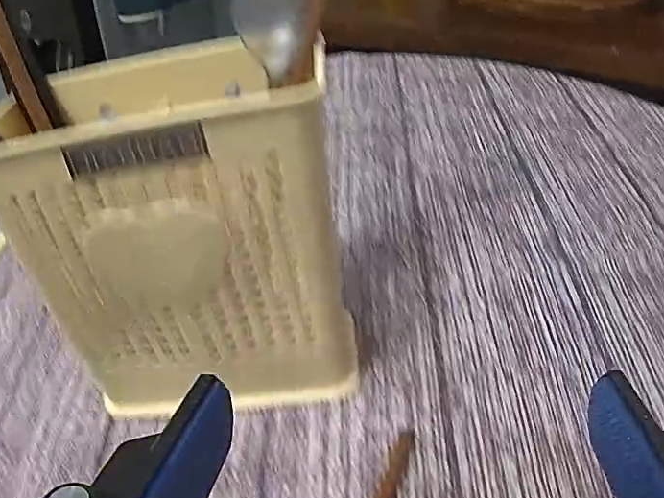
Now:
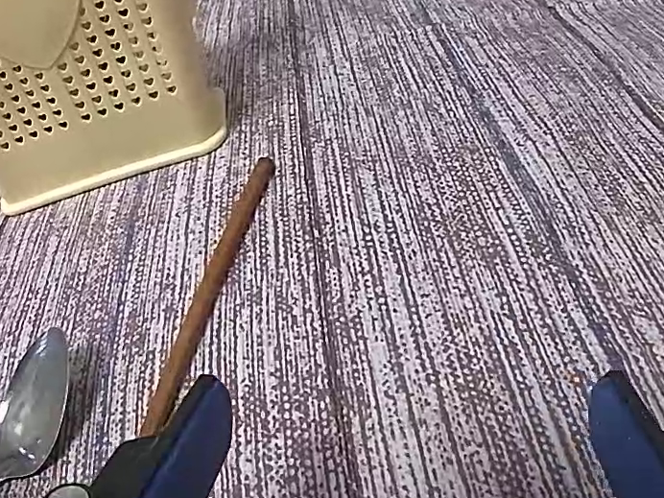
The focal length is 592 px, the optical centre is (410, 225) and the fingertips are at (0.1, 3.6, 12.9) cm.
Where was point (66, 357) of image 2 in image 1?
out of view
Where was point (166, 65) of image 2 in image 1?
[310, 318]
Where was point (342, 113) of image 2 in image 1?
[481, 376]
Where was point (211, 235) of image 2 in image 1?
out of view
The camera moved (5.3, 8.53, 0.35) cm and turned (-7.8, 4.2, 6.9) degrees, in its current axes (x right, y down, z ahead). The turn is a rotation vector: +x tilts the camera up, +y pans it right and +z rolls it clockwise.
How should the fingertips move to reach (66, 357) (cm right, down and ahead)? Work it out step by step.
Same point in image 1: out of view, so can't triangulate
Depth: about 17.4 cm
Right of the camera: about -11.8 cm
Down from the camera: about 4.5 cm
Offset = (right, down, depth) - fingertips = (-11.8, 4.5, 17.4) - (0.1, 3.6, 12.9) = (-11.9, 0.9, 4.5) cm
Is that point where the fingertips would close? no
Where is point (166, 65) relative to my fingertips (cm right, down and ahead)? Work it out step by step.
Same point in image 1: (310, 318)
Lens distortion: too large to triangulate
Depth: about 24.1 cm
Right of the camera: about -10.9 cm
Down from the camera: about -7.1 cm
Offset = (right, down, depth) - fingertips = (-10.9, -7.1, 24.1) - (0.1, 3.6, 12.9) = (-11.0, -10.7, 11.2) cm
Is that point where the fingertips would close? no
